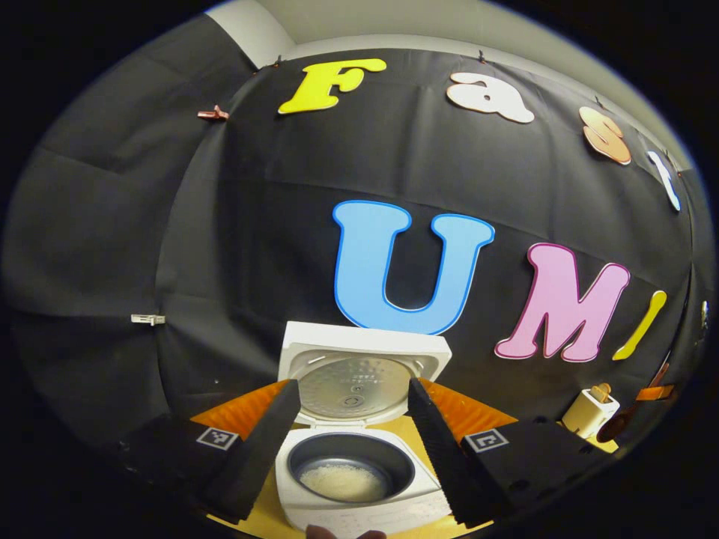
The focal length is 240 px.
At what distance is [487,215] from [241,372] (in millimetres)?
832

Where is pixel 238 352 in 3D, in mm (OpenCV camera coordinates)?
(-367, 283, 619)

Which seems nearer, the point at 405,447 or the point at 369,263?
the point at 405,447

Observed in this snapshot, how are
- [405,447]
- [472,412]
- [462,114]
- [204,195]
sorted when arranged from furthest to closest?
[204,195] > [462,114] > [405,447] > [472,412]

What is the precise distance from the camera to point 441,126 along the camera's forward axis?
1.457ft

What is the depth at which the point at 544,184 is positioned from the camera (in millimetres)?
388

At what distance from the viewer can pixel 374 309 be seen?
0.516 m

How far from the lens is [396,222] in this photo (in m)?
0.486

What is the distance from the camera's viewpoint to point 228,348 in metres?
0.610

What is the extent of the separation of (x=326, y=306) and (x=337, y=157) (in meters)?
0.399

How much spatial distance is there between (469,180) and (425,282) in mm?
271

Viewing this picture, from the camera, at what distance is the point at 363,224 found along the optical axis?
501 mm

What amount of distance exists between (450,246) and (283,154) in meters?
0.481

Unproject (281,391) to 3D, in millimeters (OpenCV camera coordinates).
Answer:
(-48, 85, 124)

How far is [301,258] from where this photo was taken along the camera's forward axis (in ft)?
1.797

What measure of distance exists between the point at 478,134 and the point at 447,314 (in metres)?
0.481

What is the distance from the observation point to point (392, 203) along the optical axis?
486mm

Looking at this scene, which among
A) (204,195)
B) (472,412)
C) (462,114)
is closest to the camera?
(472,412)

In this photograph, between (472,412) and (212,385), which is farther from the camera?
(212,385)

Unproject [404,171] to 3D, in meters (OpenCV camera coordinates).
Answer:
(0.097, -0.244, 0.475)

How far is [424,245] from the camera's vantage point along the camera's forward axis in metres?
0.480

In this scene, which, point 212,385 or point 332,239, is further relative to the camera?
point 212,385

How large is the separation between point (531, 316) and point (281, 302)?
1.964ft
